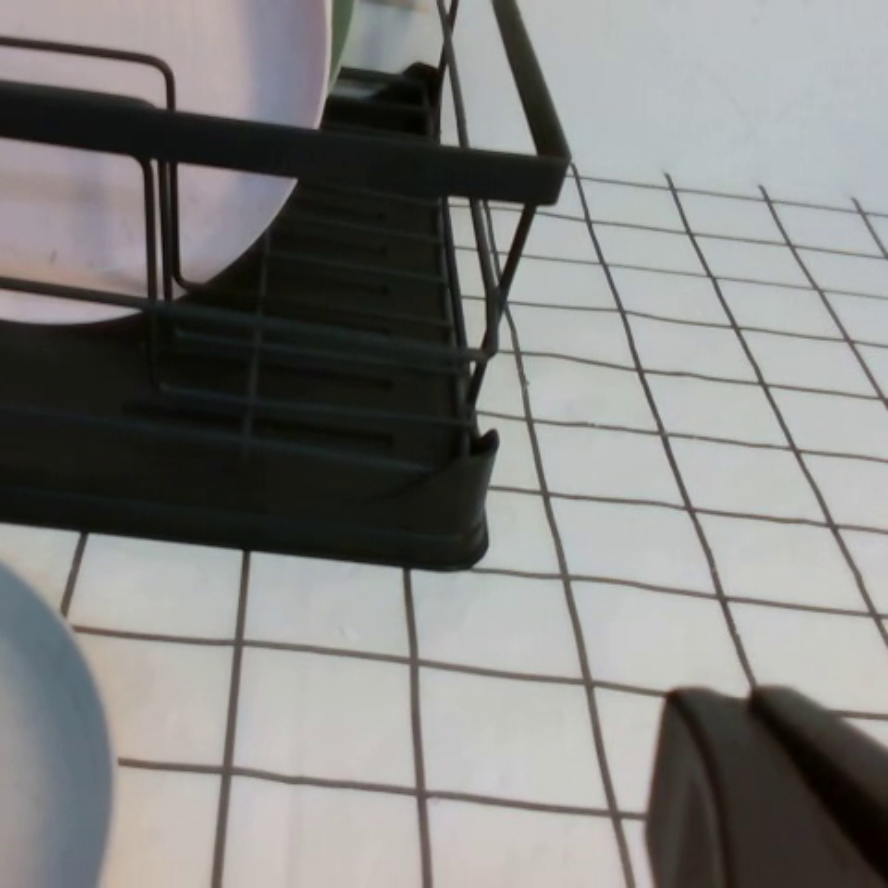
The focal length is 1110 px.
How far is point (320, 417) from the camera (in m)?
0.380
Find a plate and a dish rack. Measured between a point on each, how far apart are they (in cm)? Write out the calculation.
Plate: at (6, 208), depth ≈ 38.2 cm
Dish rack: at (285, 407), depth ≈ 37.8 cm
Offset across the image ≈ 11.7 cm
Depth offset = 38.2 − 37.8 = 0.4 cm
Straight-line distance = √(offset across the image² + depth offset²) = √(11.7² + 0.4²) = 11.7 cm
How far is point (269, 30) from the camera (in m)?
0.341
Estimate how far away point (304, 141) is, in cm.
26.9
